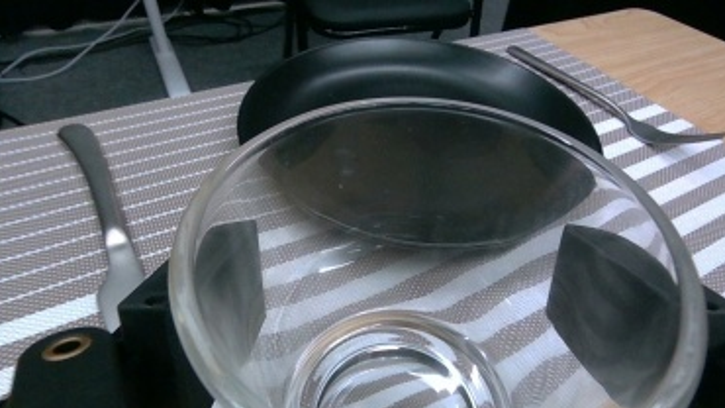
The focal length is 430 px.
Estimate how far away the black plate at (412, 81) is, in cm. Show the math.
Real size ≈ 20.4 cm
Opposite edges: (250, 89), (567, 96)
Size in pixels = √((567 − 250)² + (96 − 89)²) = 317 px
Distance from the camera = focal length × real size / size in pixels = 430 × 20.4 / 317 = 27.7 cm
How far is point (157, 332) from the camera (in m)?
0.064
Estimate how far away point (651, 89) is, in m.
0.351
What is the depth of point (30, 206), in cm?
22.2
